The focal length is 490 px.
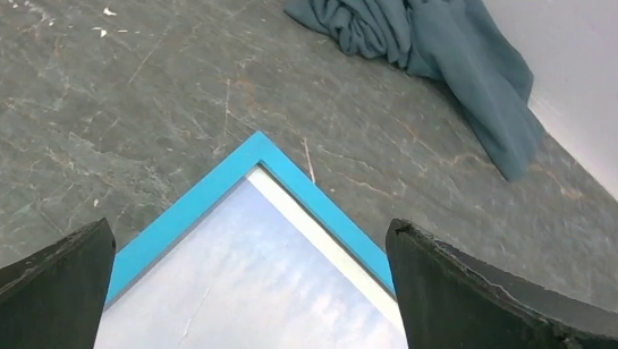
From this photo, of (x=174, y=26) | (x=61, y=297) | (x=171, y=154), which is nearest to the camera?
(x=61, y=297)

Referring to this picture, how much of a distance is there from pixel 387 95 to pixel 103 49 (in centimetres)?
29.0

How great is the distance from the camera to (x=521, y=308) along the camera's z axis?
8.4cm

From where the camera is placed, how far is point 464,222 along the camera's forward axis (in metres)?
0.50

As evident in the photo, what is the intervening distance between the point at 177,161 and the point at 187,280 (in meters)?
0.10

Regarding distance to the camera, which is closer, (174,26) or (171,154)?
(171,154)

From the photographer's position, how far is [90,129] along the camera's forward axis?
0.36m

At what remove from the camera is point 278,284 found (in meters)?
0.37

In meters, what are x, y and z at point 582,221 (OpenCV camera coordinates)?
(0.307, 0.053, 0.591)

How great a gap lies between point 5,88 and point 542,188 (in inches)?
21.72

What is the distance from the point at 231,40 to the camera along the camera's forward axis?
0.47 m

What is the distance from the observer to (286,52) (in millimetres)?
495

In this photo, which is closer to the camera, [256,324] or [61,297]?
[61,297]

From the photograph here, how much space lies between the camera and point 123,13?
0.42 meters

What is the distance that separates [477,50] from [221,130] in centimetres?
32.7

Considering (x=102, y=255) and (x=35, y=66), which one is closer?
(x=102, y=255)

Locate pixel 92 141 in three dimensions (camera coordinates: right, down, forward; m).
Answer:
(-0.167, -0.026, 0.361)

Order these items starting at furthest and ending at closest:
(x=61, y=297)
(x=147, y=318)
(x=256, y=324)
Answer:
(x=256, y=324) → (x=147, y=318) → (x=61, y=297)

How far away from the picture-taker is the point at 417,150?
519 mm

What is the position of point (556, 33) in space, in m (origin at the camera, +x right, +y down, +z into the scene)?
(0.283, -0.163, 0.599)

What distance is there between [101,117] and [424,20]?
1.121ft

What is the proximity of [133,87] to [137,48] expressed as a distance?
0.141ft

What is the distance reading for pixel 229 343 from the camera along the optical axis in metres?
0.34
